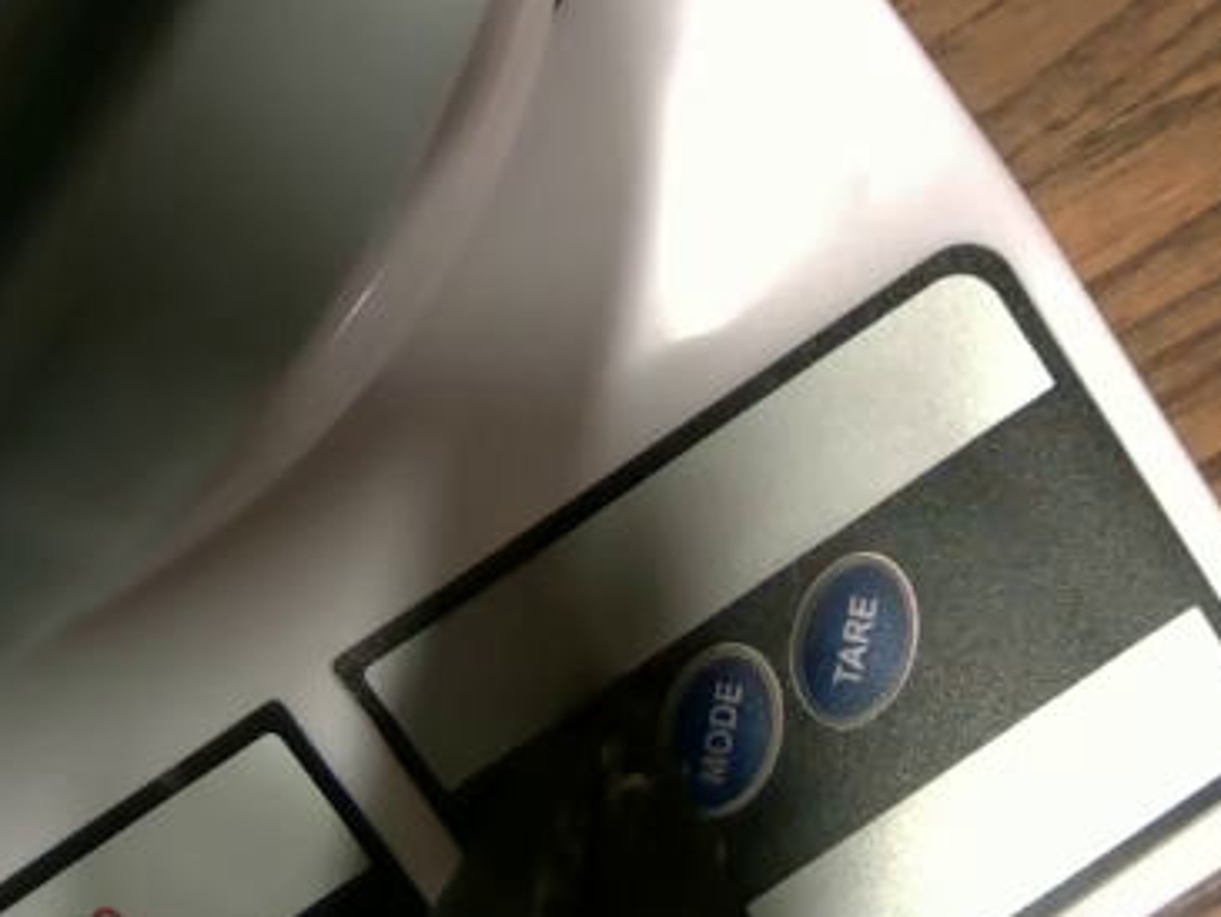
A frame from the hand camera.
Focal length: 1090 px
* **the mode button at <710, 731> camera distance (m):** 0.10
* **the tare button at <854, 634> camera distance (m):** 0.10
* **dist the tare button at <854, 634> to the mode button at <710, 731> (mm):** 15
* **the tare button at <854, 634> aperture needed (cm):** 1
